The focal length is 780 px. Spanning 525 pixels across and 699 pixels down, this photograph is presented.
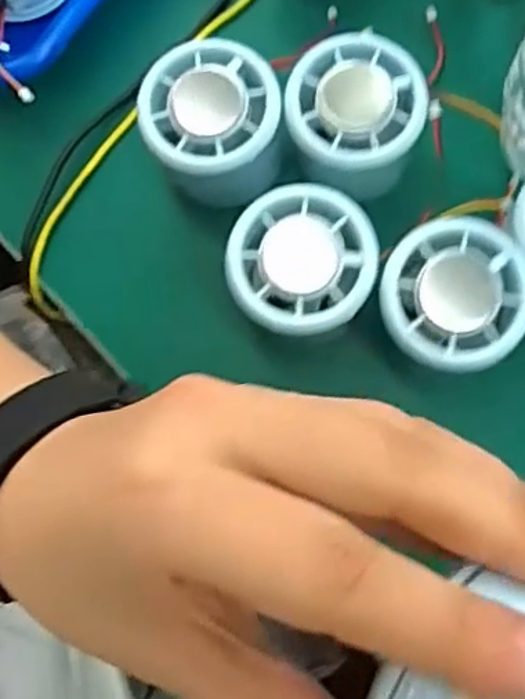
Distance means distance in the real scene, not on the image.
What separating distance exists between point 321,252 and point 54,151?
14.9 cm

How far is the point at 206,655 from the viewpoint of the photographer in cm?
18.2

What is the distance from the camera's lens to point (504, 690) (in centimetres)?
14.0

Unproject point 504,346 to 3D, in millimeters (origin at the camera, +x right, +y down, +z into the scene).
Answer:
(91, -2, 288)

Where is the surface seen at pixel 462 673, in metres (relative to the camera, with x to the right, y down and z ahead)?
(0.035, 0.056, 0.143)

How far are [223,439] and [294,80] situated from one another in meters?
0.187

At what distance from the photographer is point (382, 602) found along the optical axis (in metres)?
0.145

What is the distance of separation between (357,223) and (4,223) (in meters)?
0.170

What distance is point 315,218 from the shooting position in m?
0.298

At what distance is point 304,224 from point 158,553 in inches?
6.60

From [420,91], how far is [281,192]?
7.1 centimetres

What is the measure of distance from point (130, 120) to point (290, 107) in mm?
99

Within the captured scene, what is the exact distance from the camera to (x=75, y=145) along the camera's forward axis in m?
0.369

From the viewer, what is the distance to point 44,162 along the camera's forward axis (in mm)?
369

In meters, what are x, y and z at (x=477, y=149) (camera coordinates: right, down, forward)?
(0.105, -0.098, 0.366)

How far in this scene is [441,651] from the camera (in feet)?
0.470

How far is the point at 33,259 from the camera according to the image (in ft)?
1.209

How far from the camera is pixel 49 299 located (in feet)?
1.197
